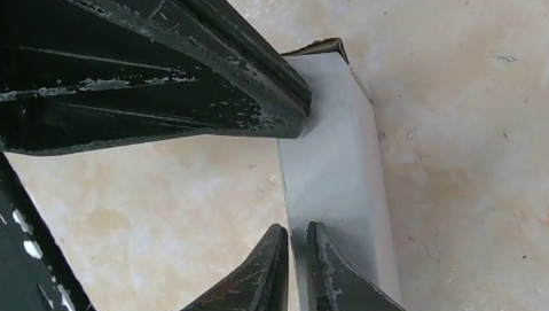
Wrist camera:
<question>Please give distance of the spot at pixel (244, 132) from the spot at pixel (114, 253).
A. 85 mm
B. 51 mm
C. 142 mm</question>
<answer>C.</answer>
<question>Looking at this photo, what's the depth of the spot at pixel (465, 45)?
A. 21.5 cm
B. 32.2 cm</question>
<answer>A.</answer>
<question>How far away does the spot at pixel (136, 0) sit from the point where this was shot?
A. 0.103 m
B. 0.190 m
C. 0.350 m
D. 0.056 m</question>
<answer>A.</answer>
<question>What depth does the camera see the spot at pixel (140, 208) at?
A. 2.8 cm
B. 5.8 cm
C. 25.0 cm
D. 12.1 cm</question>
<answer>C.</answer>
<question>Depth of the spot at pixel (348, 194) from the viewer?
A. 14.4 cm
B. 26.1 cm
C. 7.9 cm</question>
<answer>A.</answer>
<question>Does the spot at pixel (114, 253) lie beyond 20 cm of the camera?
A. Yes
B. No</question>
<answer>A.</answer>
